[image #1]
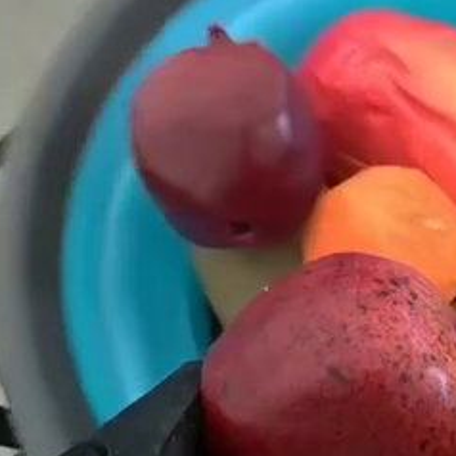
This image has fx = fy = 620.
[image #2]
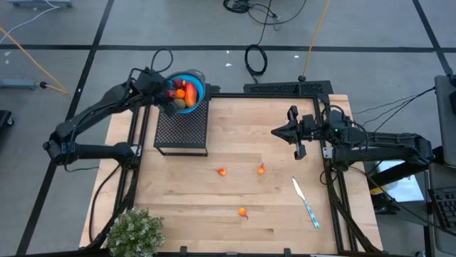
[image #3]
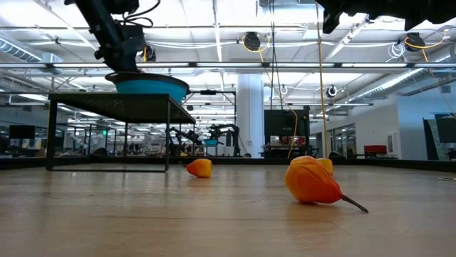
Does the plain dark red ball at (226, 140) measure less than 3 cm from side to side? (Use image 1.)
no

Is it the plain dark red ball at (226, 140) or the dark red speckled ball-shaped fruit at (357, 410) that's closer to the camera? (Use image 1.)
the dark red speckled ball-shaped fruit

